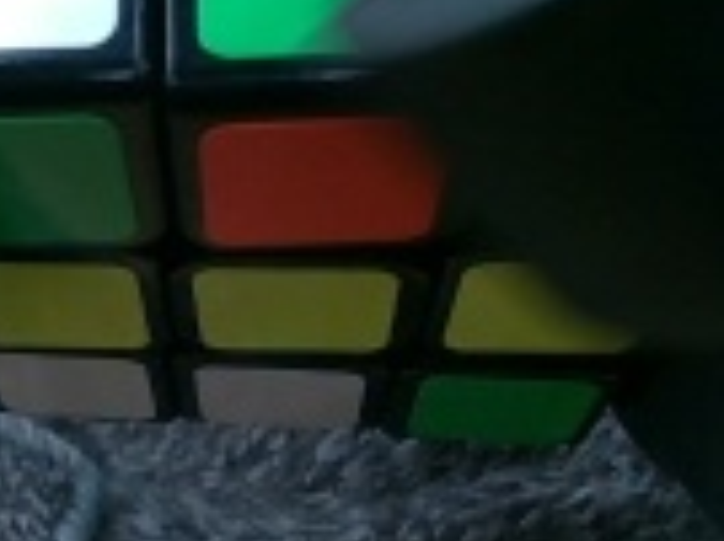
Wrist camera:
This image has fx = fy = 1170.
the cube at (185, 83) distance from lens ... 66 millimeters.
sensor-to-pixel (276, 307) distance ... 87 millimeters.
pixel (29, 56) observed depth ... 66 millimeters.
